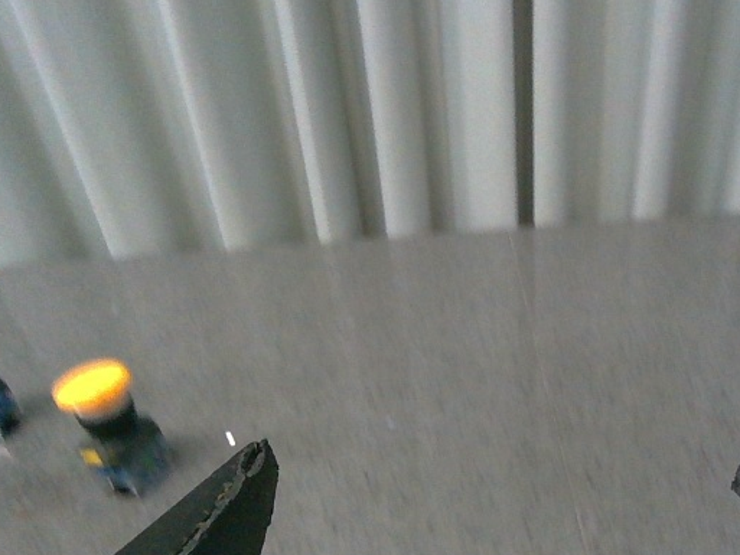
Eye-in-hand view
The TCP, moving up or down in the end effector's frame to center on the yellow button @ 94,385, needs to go 0.12 m down.
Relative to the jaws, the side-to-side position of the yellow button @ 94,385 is 0.20 m left.
